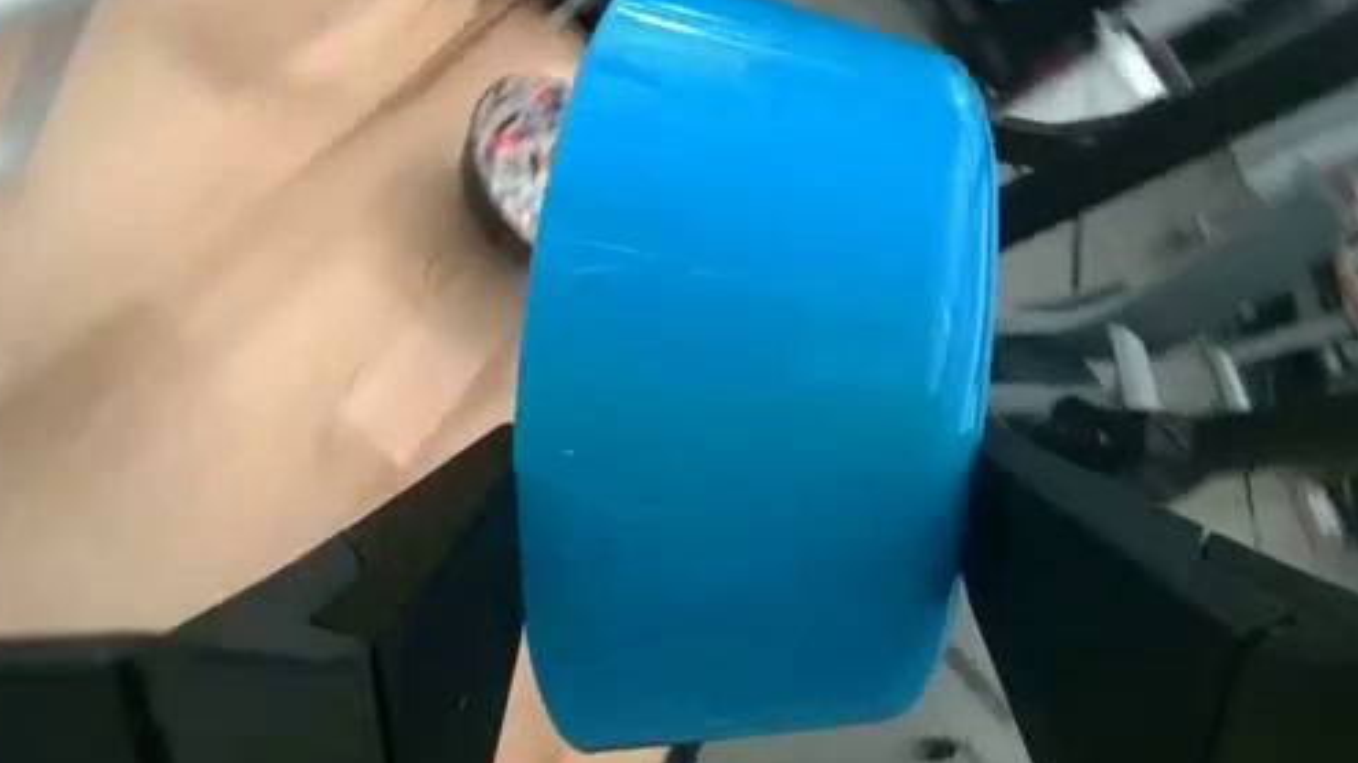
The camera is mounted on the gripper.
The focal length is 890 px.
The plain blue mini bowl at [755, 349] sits 89 mm from the camera.
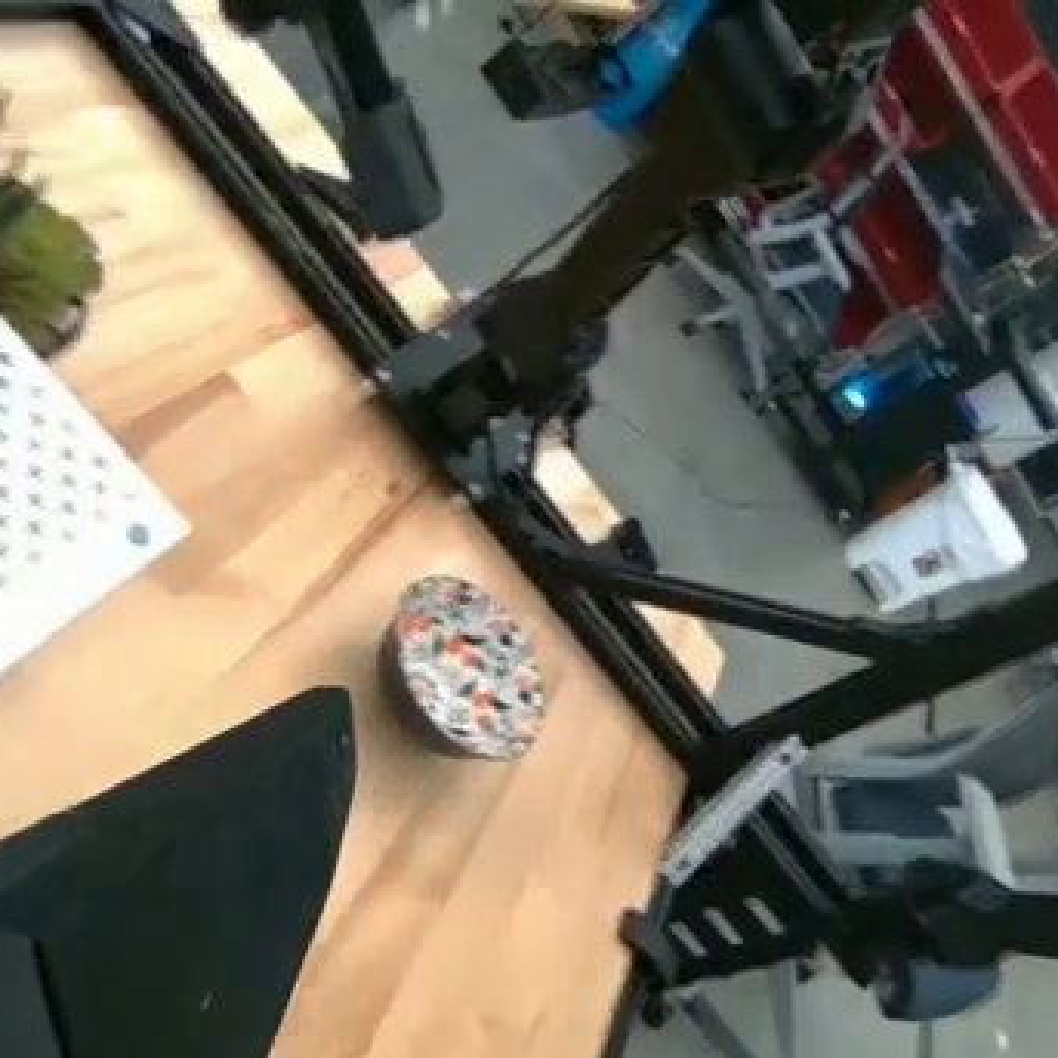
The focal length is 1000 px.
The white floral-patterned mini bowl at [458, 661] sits 668 mm from the camera.
